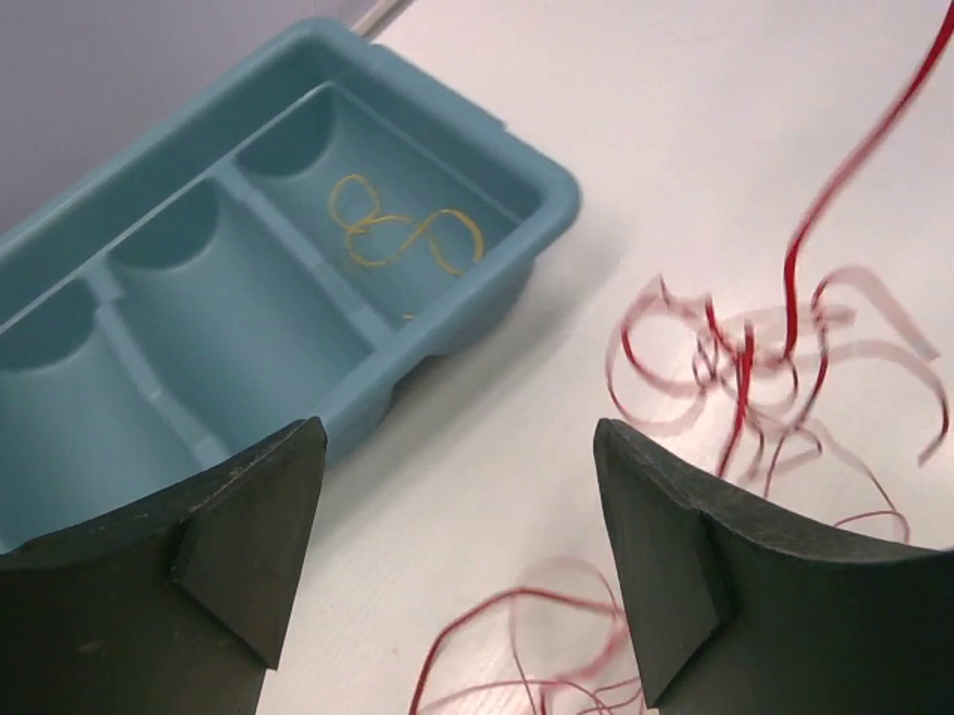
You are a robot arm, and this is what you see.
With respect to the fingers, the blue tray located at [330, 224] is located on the left.
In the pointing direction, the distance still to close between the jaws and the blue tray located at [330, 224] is 292 mm.
